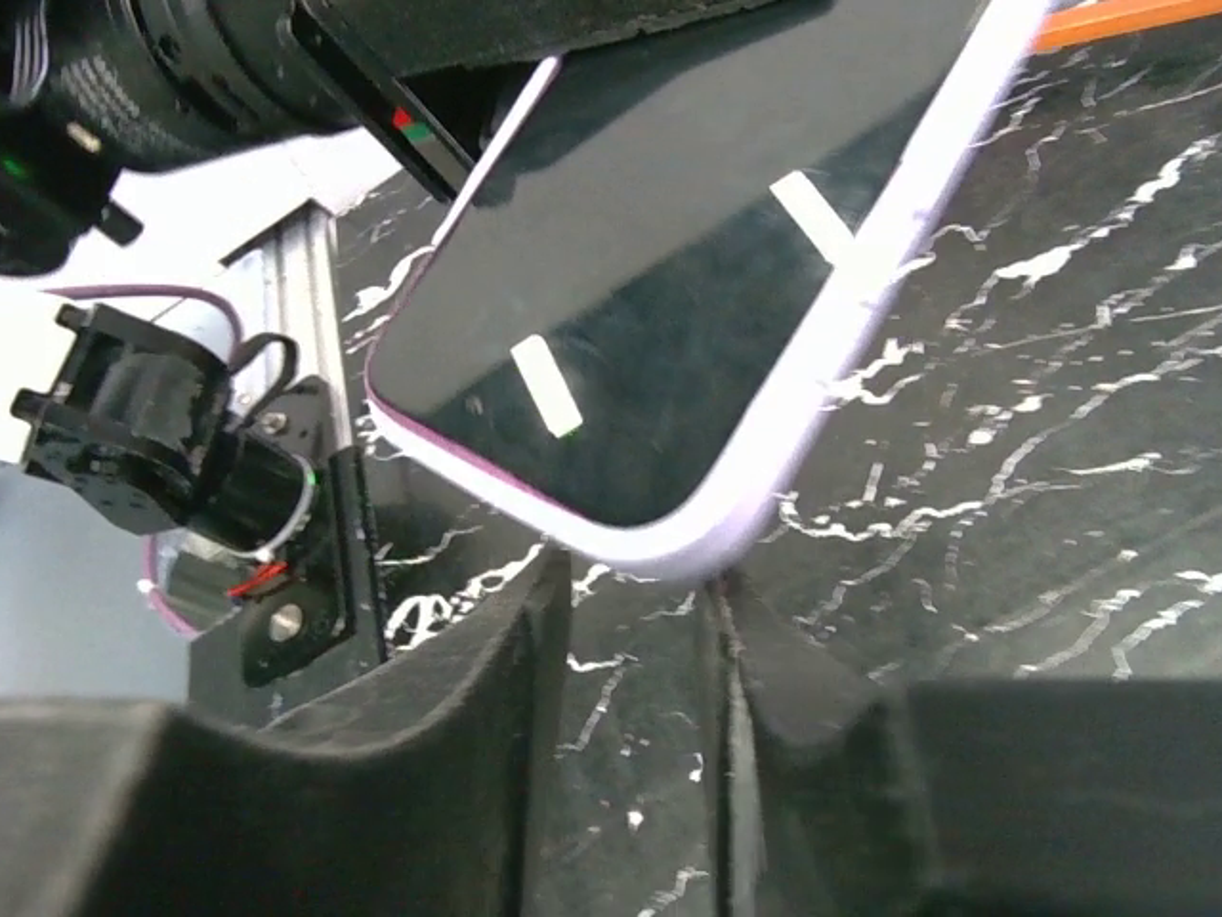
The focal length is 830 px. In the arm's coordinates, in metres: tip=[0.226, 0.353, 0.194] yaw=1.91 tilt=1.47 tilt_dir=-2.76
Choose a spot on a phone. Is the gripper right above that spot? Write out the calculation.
Phone: pixel (690, 224)
Going straight down, the gripper lands at: (628, 564)
Offset right in the image ~ 0.033 m
Offset up in the image ~ 0.024 m
Image right, in the arm's axes = (cos(yaw), sin(yaw)) = (cos(1.91), sin(1.91)) = (-0.333, 0.943)
Image up, in the arm's axes = (-sin(yaw), cos(yaw)) = (-0.943, -0.333)
Move = offset right * image right + offset up * image up = 0.033 * (-0.333, 0.943) + 0.024 * (-0.943, -0.333) = (-0.034, 0.023) m
New position = tip + move = (0.226, 0.353) + (-0.034, 0.023) = (0.192, 0.376) m
Distance to move = sqrt((-0.034)**2 + 0.023**2) = 0.041 m
Lined up (within 0.02 m)? 0.041 >= 0.02, so no
